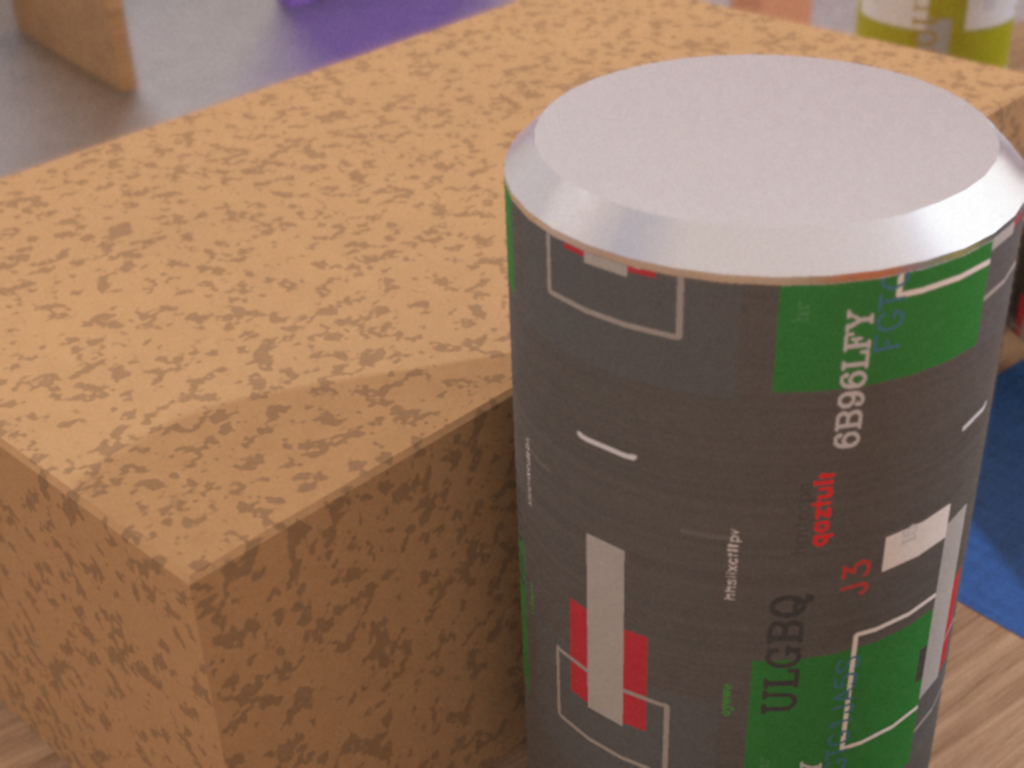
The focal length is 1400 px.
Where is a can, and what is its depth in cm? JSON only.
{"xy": [750, 407], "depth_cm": 16.2}
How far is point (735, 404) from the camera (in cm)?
16.2
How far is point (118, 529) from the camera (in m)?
0.190
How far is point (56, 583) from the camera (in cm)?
21.6
